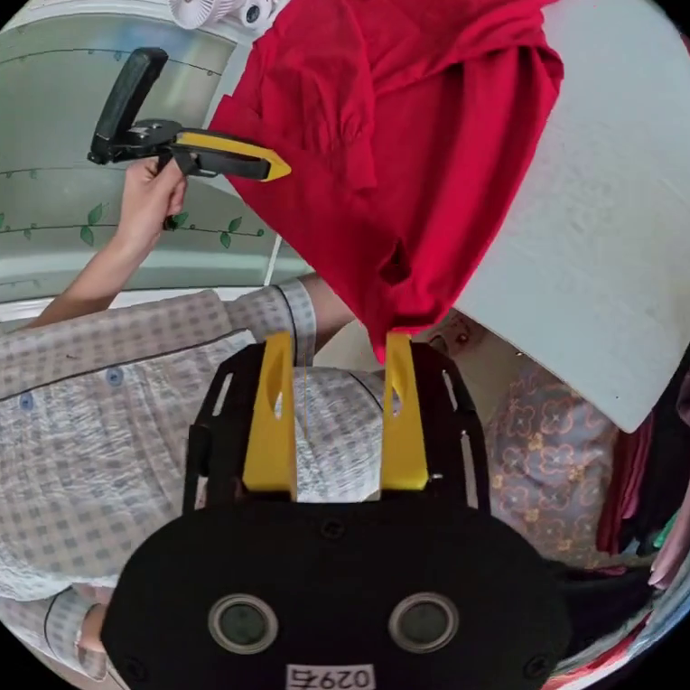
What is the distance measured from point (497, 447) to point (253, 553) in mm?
526

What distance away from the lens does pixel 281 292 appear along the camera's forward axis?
397 millimetres

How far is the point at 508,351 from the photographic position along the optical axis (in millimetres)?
790

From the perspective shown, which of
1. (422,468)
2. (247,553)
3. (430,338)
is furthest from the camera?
(430,338)

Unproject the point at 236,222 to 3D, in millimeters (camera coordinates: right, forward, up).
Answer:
(-391, 800, 436)

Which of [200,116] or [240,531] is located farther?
[200,116]

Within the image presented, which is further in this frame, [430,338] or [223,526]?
[430,338]

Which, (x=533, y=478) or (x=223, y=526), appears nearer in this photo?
(x=223, y=526)

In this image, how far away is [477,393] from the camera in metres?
0.87

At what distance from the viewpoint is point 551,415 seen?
1.093ft

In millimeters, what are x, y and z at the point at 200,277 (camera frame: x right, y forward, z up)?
(-560, 867, 254)

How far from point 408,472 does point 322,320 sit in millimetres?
369

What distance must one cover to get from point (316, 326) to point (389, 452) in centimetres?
35.6

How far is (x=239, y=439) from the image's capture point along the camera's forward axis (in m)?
0.07

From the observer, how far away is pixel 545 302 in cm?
13.5

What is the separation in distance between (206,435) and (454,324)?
0.93 metres

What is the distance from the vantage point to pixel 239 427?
7.4 centimetres

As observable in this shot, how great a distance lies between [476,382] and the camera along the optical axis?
87.1cm

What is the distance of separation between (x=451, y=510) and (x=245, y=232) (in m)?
1.00

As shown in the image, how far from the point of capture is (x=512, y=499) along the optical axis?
14.77 inches

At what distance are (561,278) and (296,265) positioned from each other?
42.42 inches

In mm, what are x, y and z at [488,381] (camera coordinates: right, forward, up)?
(519, 842, -137)

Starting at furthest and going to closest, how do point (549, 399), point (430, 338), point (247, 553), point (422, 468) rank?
point (430, 338) > point (549, 399) > point (422, 468) > point (247, 553)
